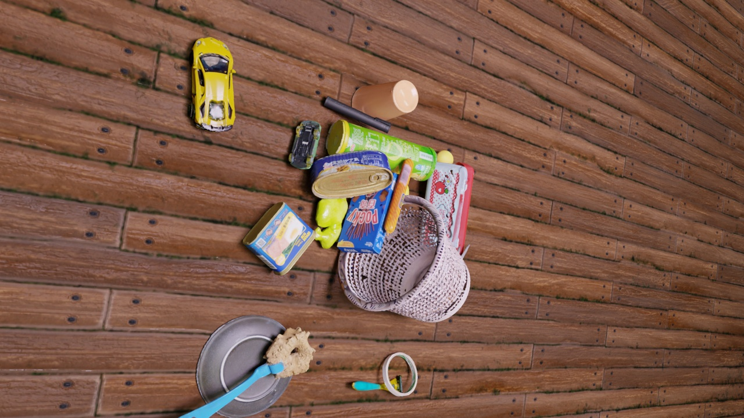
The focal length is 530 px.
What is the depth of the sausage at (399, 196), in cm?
97.8
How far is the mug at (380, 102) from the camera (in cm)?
100.4
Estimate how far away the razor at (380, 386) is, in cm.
106.7
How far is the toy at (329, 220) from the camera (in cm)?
99.4
